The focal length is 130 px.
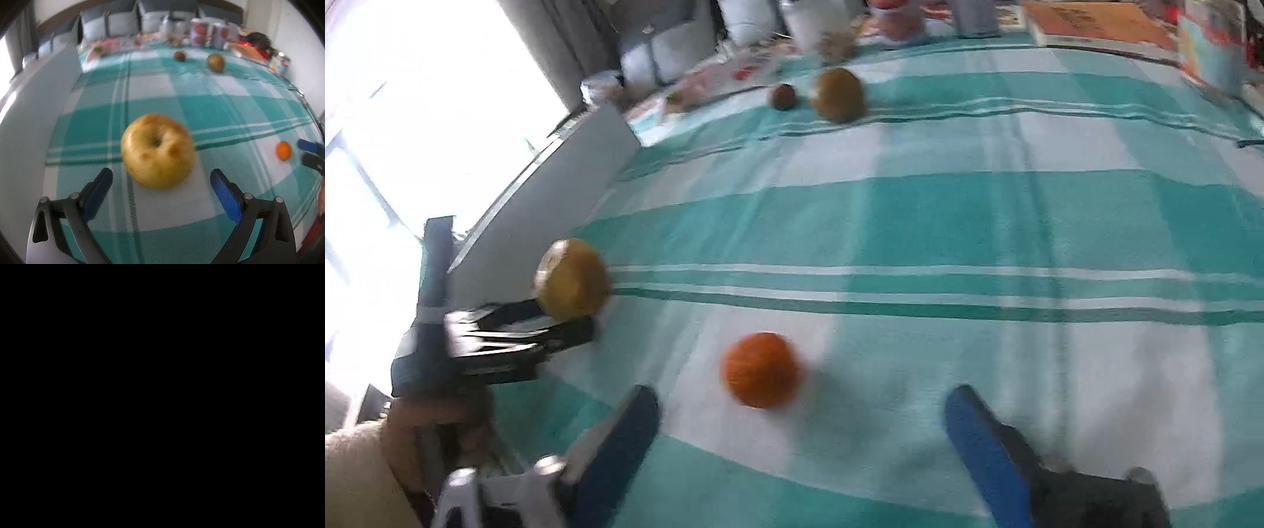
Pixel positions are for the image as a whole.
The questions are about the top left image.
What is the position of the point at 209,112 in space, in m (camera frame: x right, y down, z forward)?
(0.070, -0.031, 0.172)

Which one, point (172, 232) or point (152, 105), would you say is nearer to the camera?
point (172, 232)

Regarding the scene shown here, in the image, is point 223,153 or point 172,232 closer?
point 172,232

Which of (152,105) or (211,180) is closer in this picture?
(211,180)

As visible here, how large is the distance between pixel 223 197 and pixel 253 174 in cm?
7.5

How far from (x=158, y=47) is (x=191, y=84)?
0.793 feet

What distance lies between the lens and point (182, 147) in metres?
0.089

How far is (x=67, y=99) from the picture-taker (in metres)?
0.196

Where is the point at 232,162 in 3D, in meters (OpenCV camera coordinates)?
(0.084, 0.032, 0.128)

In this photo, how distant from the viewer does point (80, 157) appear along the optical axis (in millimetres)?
130

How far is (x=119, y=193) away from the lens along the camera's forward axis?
111 millimetres

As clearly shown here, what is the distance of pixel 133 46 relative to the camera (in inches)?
12.16

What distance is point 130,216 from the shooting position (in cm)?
9.7

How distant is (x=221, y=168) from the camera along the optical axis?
124 millimetres

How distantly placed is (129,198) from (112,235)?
0.149 ft

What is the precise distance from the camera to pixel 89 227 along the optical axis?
0.086m

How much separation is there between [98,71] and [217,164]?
315mm
